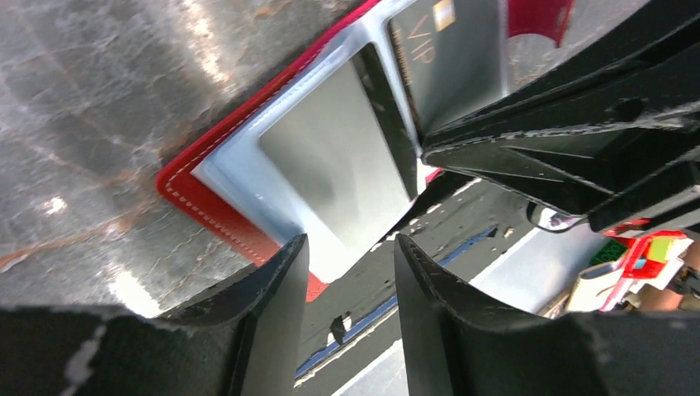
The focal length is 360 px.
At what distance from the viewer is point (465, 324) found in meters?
0.060

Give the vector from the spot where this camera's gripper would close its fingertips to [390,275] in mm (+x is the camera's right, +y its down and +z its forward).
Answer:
(24, 30, 78)

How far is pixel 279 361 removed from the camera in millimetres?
92

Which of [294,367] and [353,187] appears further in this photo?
[353,187]

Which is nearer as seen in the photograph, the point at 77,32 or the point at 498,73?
the point at 77,32

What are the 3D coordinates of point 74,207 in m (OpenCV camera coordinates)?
(-0.081, 0.002, 0.101)

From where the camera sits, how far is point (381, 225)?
178 mm

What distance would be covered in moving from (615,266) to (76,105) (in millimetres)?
706

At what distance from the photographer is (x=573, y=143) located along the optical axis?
0.145 m

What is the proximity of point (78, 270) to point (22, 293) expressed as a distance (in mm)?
14

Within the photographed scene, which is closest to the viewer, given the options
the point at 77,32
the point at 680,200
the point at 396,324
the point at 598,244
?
the point at 77,32

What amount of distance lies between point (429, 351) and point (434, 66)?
4.50 inches

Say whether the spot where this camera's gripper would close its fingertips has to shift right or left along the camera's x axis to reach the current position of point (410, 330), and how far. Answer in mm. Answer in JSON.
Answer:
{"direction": "right", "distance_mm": 19}

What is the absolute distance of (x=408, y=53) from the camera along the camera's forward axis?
138 mm

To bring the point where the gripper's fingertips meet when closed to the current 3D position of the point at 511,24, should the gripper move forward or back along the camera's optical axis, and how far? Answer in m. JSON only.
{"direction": "forward", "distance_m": 0.021}

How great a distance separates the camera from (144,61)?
9.5 centimetres

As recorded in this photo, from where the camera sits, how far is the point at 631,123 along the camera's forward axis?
0.114 m

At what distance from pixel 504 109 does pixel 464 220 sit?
0.393 feet

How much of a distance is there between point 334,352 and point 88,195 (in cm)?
16.8

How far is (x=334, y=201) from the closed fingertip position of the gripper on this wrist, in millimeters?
19

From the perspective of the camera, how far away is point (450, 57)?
0.153 m

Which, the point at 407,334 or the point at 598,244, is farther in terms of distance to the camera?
the point at 598,244

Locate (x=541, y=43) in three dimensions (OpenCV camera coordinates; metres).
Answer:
(0.108, -0.091, 0.206)

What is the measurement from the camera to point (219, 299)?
0.084 metres

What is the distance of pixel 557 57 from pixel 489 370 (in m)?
0.234

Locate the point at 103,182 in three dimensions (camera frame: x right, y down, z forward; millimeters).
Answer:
(-73, -5, 103)

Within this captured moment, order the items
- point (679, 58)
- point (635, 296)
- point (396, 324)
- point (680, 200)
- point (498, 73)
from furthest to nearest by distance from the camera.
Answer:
point (635, 296), point (396, 324), point (498, 73), point (680, 200), point (679, 58)
